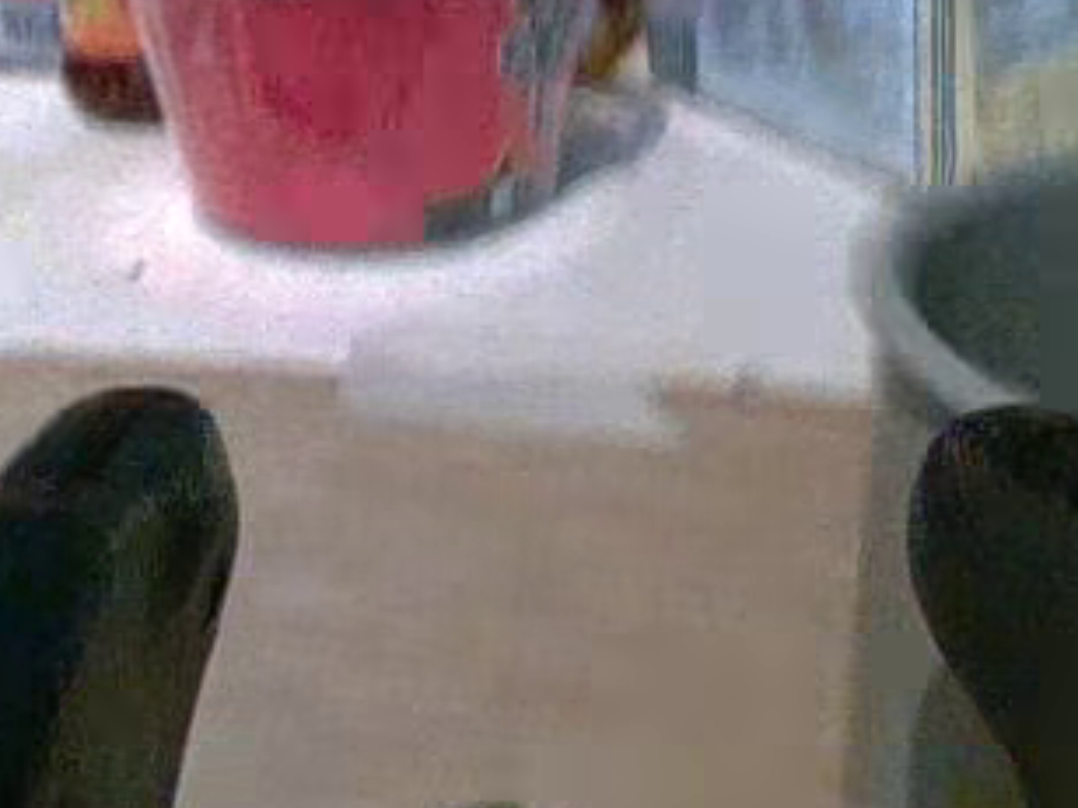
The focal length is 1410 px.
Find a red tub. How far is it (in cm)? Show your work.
Pixel: (358, 64)
Opposite edges: (148, 50), (579, 50)
Span in pixels = 579 − 148 = 431 px
Actual span ≈ 10.8 cm
Depth = focal length × actual span ÷ span in pixels = 1410 × 10.8 ÷ 431 = 35.3 cm
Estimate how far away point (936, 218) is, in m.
0.166
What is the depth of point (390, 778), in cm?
19.7
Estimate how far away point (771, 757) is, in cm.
19.7
